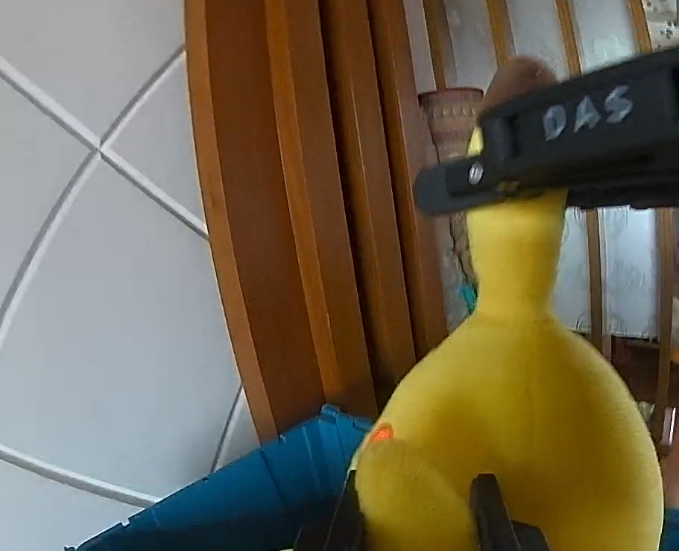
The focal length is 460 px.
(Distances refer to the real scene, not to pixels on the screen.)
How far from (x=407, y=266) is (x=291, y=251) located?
0.942ft

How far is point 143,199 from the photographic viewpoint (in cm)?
63.5

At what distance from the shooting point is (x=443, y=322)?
98.5 cm

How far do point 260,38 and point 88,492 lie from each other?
0.711 m

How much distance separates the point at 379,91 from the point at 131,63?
0.466 metres

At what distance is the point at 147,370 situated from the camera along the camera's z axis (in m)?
0.625

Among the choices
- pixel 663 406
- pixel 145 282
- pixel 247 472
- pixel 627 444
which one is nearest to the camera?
pixel 627 444

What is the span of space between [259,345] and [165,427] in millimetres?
196

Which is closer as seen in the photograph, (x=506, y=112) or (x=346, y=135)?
(x=506, y=112)

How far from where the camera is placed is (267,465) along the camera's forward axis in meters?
0.545

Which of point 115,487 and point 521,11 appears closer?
point 115,487

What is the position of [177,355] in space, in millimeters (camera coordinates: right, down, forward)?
(-252, 112, 666)

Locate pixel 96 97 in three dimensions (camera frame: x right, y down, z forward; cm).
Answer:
(-35.9, -27.4, 56.9)

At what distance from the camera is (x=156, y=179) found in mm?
651

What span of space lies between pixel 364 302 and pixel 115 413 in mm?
463

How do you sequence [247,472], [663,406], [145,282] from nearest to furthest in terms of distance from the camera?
[247,472] < [145,282] < [663,406]

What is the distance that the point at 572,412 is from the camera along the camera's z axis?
10.8 cm

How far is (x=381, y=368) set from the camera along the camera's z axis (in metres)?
0.833

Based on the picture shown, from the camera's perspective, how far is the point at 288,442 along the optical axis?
572 millimetres

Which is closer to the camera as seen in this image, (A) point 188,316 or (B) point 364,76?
(A) point 188,316

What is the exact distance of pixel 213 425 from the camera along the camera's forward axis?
27.57 inches

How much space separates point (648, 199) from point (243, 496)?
539 mm

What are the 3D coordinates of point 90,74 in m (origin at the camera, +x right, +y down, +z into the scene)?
(-0.371, -0.310, 0.556)
